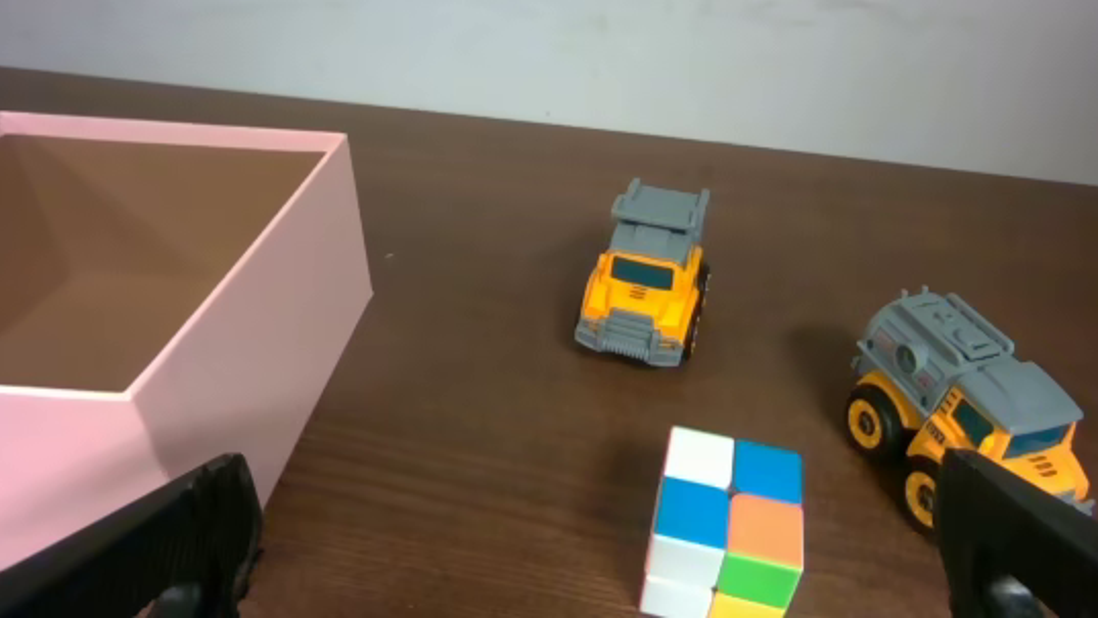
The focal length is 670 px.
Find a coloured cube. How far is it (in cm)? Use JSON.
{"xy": [722, 567], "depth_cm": 22.0}
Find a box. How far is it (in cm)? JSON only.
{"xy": [150, 281], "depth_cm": 39.3}
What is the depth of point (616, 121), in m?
0.620
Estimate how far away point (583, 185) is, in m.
0.532
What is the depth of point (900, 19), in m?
0.533
